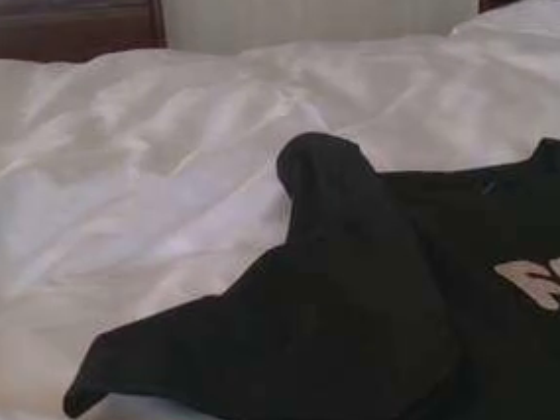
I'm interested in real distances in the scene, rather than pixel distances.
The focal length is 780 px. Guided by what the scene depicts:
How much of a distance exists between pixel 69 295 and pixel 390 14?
11.595 ft

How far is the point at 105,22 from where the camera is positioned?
2994mm

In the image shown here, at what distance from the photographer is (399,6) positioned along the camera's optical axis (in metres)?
3.788

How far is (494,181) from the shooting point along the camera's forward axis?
564 millimetres

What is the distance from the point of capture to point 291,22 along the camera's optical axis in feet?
12.061

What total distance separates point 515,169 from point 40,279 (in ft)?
1.153

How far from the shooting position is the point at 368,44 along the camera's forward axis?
1546 mm

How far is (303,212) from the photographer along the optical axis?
46.8 centimetres

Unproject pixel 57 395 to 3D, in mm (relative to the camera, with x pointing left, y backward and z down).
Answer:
(95, -328, 80)

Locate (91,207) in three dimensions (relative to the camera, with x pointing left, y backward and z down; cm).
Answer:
(14.0, -58.4, -0.1)

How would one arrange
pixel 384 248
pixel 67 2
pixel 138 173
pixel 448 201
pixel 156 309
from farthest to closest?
pixel 67 2
pixel 138 173
pixel 448 201
pixel 156 309
pixel 384 248

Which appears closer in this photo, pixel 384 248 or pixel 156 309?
pixel 384 248

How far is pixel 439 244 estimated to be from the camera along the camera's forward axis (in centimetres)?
44.3

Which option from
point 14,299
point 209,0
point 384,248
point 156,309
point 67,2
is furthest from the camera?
point 209,0

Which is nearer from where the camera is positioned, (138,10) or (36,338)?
(36,338)

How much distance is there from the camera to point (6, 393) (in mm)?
338

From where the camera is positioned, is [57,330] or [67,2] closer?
[57,330]

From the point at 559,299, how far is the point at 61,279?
0.959ft

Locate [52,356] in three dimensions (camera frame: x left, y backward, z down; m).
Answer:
(0.109, -0.369, 0.071)

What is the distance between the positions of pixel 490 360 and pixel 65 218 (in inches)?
13.81

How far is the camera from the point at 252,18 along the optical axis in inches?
142.76

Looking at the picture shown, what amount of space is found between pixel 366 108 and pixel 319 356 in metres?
0.599
